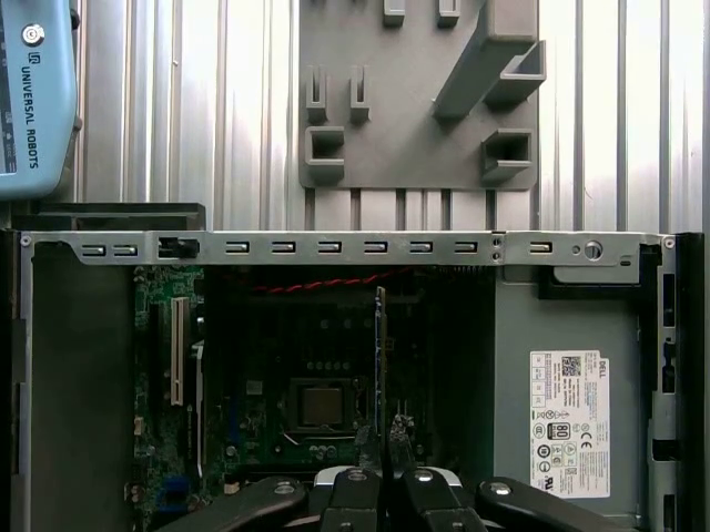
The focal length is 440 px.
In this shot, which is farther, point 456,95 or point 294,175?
point 294,175

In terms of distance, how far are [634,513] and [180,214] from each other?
288 mm

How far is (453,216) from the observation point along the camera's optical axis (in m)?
0.38

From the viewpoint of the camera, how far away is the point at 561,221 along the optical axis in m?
0.38

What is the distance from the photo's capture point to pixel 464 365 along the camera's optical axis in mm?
289

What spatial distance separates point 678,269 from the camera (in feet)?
0.72

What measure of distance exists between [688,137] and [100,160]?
51.6 cm

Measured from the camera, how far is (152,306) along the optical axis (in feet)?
1.17

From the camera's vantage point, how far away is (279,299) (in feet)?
1.20

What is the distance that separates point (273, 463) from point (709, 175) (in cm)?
45.5

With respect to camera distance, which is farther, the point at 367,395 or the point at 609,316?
the point at 367,395

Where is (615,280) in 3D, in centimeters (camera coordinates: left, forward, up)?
(-13.0, 21.7, -0.4)

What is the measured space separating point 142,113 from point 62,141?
0.07 metres

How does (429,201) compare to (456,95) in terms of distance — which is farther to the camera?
(429,201)

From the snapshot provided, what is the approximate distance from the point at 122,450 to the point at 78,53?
33.5cm

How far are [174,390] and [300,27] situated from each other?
0.32 metres

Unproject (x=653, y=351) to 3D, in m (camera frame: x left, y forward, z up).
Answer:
(-0.152, 0.221, -0.041)

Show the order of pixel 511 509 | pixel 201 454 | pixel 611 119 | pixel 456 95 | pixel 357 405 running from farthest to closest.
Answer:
1. pixel 611 119
2. pixel 357 405
3. pixel 456 95
4. pixel 201 454
5. pixel 511 509

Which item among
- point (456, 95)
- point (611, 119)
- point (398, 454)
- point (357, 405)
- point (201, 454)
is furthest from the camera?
point (611, 119)

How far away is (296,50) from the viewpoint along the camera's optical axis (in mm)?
379

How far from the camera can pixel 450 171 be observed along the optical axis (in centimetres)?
37.6

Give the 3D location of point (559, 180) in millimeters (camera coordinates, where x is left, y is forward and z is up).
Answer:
(-181, 383, 81)

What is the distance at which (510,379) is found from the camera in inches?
8.95
